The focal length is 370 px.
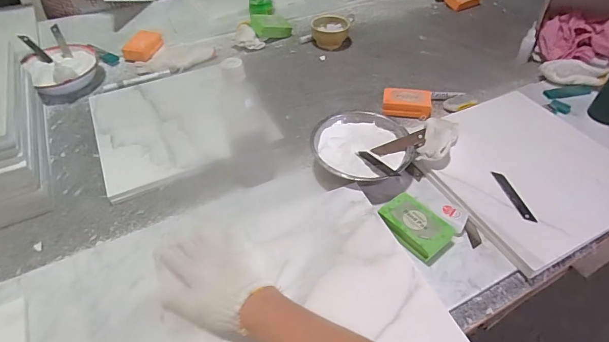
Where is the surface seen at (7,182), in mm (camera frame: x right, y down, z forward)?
(-426, 17, 535)

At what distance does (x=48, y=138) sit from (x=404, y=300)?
690 mm

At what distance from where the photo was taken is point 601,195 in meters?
0.586

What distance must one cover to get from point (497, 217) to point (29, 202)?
69.7cm

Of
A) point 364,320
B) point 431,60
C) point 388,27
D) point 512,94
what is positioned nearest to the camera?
point 364,320

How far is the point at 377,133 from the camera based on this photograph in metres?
0.641

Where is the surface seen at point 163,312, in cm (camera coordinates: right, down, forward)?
(-16.6, 16.7, 43.2)

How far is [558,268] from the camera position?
19.80 inches

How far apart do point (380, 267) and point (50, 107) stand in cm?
73.2

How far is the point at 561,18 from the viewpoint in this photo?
85.4 centimetres

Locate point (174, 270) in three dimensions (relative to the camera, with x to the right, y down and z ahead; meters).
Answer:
(-0.161, 0.123, 0.457)

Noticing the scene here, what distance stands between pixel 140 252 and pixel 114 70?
0.535 metres

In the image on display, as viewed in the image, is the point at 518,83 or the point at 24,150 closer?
the point at 24,150

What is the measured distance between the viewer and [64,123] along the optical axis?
731 mm

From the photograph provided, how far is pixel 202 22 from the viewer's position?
0.990m

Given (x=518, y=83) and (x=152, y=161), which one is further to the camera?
(x=518, y=83)

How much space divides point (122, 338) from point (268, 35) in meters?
0.753

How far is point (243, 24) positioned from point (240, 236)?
26.15 inches

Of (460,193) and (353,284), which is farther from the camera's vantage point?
(460,193)

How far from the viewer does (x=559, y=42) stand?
842mm

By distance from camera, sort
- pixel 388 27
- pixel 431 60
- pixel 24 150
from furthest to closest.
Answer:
pixel 388 27 > pixel 431 60 > pixel 24 150

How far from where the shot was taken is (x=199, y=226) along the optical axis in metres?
0.526

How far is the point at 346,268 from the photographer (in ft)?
1.509
